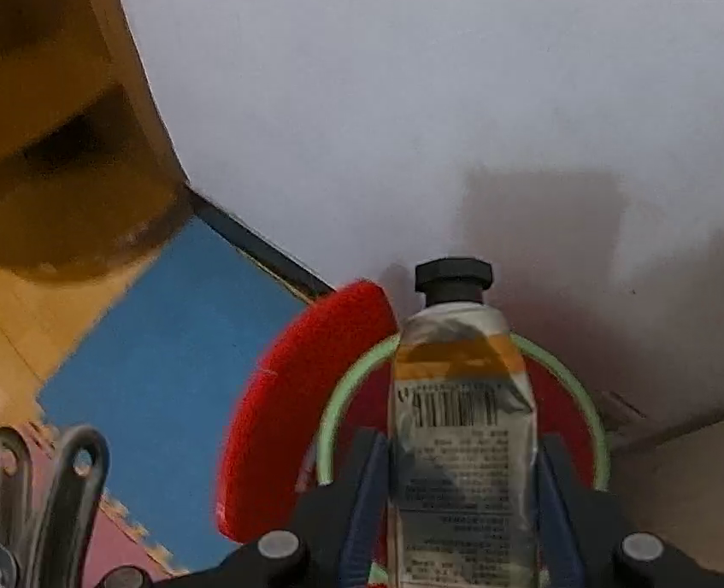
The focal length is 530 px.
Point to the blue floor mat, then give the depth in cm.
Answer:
(168, 353), 96.8 cm

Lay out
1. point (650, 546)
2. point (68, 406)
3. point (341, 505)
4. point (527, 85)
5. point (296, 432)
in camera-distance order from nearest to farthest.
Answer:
1. point (650, 546)
2. point (341, 505)
3. point (527, 85)
4. point (296, 432)
5. point (68, 406)

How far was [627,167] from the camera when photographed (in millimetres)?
322

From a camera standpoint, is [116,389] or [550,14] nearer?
[550,14]

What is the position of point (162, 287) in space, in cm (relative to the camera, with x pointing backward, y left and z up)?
(-102.1, 41.1, 1.5)

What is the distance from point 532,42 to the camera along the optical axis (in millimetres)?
297

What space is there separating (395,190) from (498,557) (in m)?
0.464

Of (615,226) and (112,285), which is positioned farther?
(112,285)

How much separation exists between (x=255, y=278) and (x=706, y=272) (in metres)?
0.833

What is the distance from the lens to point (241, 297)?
100.9cm

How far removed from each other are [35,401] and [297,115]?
836mm

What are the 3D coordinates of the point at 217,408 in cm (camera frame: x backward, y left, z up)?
(-93.0, 27.2, -20.5)

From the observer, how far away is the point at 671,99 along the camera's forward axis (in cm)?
25.9

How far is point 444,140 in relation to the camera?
429mm

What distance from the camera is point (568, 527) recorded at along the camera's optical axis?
0.280ft

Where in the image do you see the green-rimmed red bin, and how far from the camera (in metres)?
[583, 413], 0.432 metres

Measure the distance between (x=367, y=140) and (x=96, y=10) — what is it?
446 millimetres

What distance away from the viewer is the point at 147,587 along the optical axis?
0.073 m

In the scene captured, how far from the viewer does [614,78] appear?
277 millimetres
